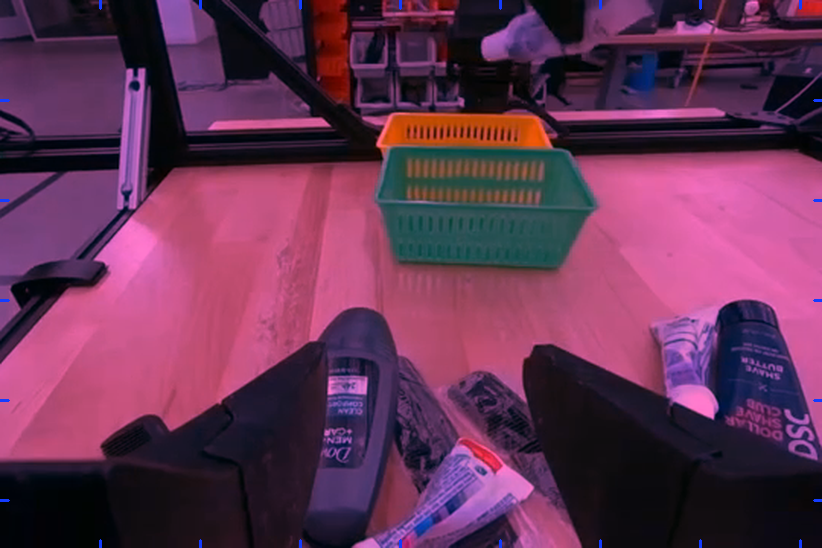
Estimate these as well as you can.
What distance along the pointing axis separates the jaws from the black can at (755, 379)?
0.117 metres.

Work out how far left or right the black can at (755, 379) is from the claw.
Right: 0.176 metres.

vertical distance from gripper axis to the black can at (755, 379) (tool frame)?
Down: 0.077 metres.

